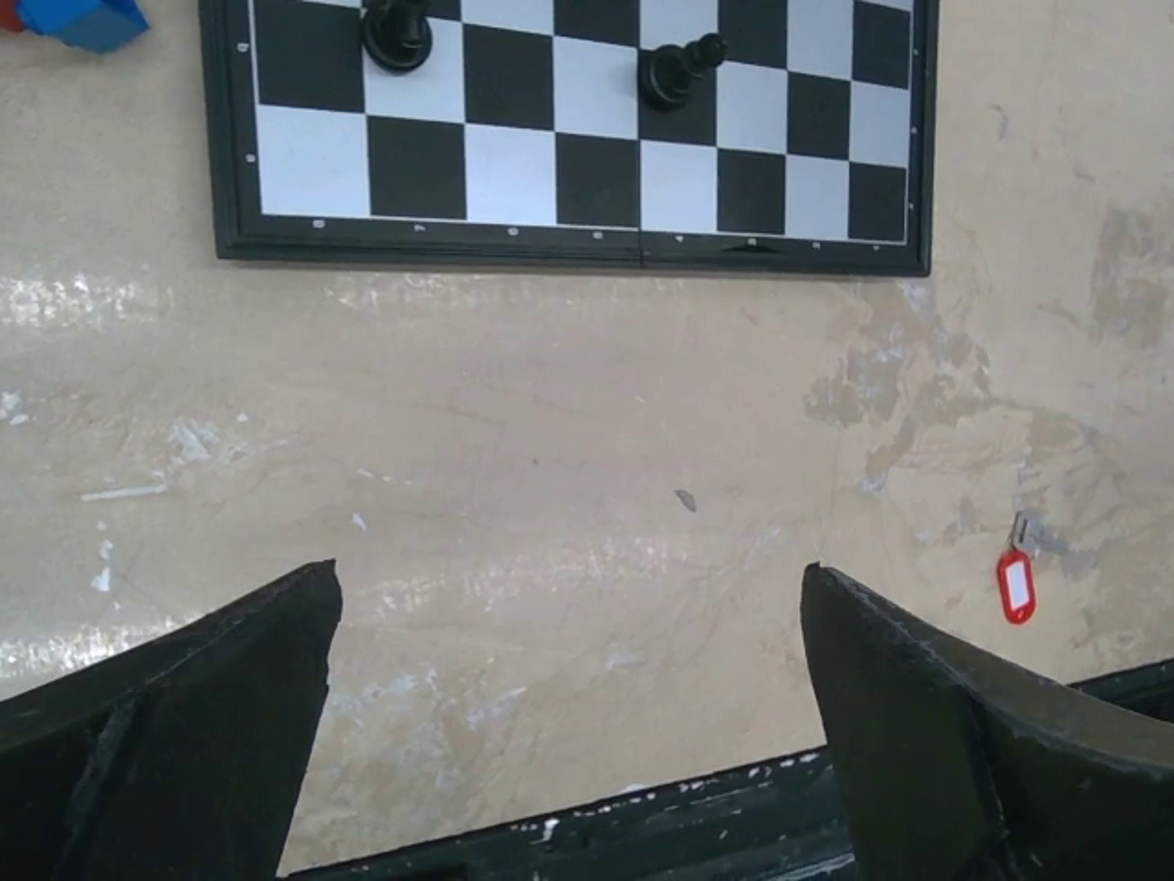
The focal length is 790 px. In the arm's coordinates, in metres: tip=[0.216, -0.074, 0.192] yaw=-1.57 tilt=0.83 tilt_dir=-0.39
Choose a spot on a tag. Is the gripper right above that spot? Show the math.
Tag: at (1017, 584)
Going straight down, the gripper lands at: (409, 469)
Offset right in the picture ≈ 0.353 m
Offset up in the picture ≈ -0.083 m
Picture right, in the arm's axes = (cos(yaw), sin(yaw)) = (cos(-1.57), sin(-1.57)) = (0.001, -1.000)
Picture up, in the arm's axes = (-sin(yaw), cos(yaw)) = (1.000, 0.001)
Move = offset right × picture right + offset up × picture up = 0.353 × (0.001, -1.000) + (-0.083) × (1.000, 0.001) = (-0.083, -0.353) m
Target = tip + move = (0.216, -0.074) + (-0.083, -0.353) = (0.133, -0.427) m
Length of the move = √((-0.083)² + (-0.353)²) = 0.363 m
Lined up (within 0.02 m)? 0.363 ≥ 0.02, so no
